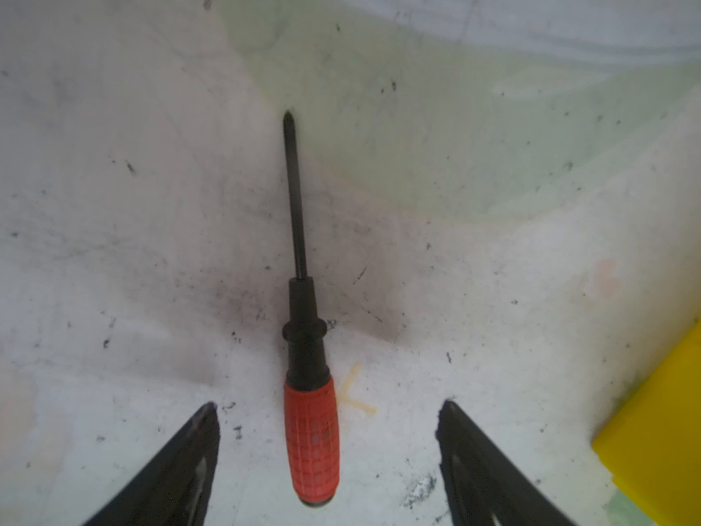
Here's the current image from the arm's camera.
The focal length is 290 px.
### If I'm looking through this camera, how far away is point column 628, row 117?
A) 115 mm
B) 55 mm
A

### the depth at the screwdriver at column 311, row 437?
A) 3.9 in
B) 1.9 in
A

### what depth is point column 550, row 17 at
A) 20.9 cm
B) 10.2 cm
B

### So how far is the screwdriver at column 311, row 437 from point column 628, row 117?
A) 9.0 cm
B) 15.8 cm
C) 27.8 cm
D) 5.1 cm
B

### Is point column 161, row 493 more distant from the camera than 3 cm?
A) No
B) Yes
B

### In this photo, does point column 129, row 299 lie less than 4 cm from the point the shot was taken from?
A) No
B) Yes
A

